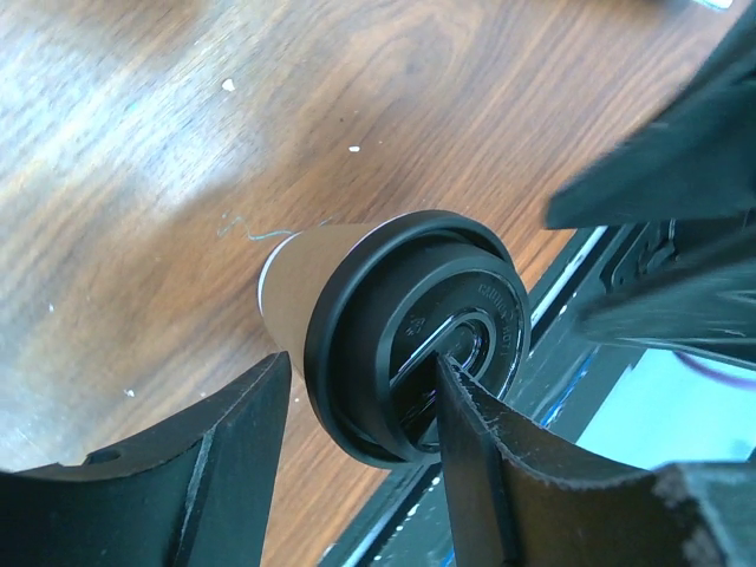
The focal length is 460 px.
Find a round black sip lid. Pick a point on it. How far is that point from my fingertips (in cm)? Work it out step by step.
Where the fingertips would meet: at (360, 363), depth ≈ 14.8 cm
Round black sip lid: at (429, 286), depth ≈ 13.1 cm
Forward = object depth − fingertip depth = 13.1 − 14.8 = -1.7 cm
Right of the fingertips ≈ 2.1 cm
Down from the fingertips ≈ -2.5 cm
Total distance = √(forward² + right² + down²) = √((-1.7)² + 2.1² + (-2.5)²) = 3.7 cm
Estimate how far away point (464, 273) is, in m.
0.142
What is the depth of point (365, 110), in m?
0.228
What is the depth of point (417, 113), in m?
0.244
